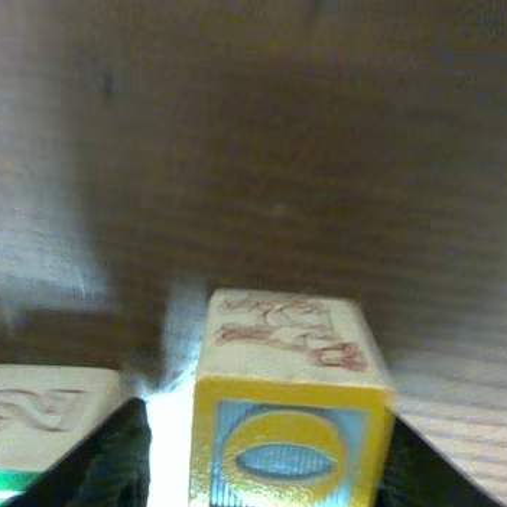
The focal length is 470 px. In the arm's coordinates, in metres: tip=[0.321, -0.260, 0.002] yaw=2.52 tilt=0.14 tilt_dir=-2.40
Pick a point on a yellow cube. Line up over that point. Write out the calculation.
Yellow cube: at (295, 396)
Going straight down, the gripper lands at: (244, 426)
Error right in the image ~ 0.007 m
Error up in the image ~ 0.021 m
Image right, in the arm's axes = (cos(yaw), sin(yaw)) = (cos(2.52), sin(2.52)) = (-0.813, 0.582)
Image up, in the arm's axes = (-sin(yaw), cos(yaw)) = (-0.582, -0.813)
Move = error right * image right + error up * image up = 0.007 * (-0.813, 0.582) + 0.021 * (-0.582, -0.813) = (-0.018, -0.013) m
Target = tip + move = (0.321, -0.260) + (-0.018, -0.013) = (0.303, -0.273) m
Length of the move = sqrt((-0.018)**2 + (-0.013)**2) = 0.022 m
Lined up before moving (within 0.02 m)? 0.022 >= 0.02, so no
